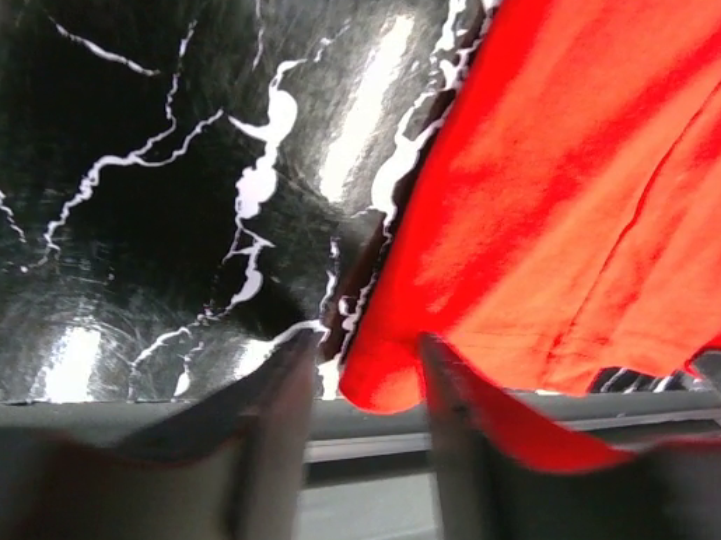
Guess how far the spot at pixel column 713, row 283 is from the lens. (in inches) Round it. Somewhere near 9 inches.
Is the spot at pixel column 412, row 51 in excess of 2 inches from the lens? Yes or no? yes
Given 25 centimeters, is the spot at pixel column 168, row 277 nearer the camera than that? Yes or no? yes
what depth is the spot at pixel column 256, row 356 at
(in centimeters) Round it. It's about 15 centimeters away.
